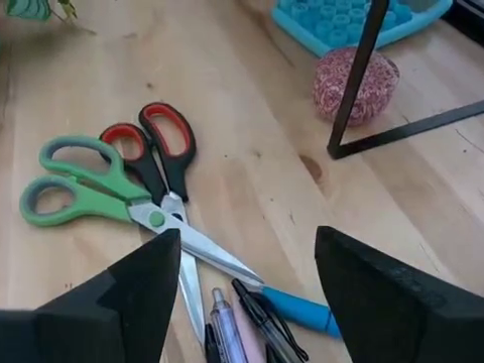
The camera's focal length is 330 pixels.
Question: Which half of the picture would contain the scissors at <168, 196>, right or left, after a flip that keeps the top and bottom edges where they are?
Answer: Right

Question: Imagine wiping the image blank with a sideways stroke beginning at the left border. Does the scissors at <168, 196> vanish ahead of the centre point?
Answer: Yes

